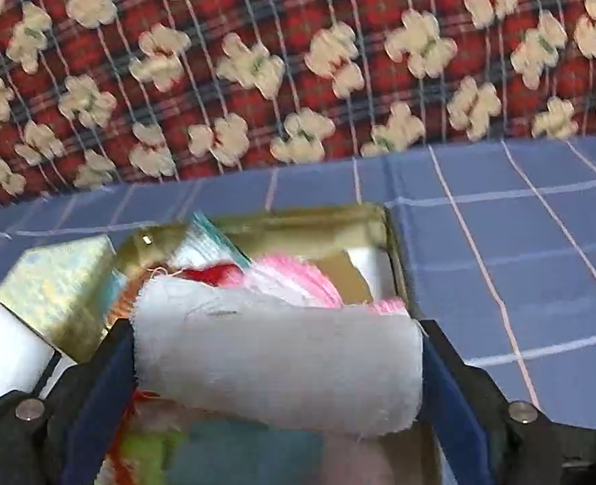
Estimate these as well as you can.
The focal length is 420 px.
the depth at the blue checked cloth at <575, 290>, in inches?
9.8
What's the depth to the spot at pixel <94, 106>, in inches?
17.0
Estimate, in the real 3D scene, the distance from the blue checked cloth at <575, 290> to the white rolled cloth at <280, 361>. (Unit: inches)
9.9
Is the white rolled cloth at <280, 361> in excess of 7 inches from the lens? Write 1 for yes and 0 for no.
0
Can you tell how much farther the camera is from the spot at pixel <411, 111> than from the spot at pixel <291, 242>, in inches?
4.9
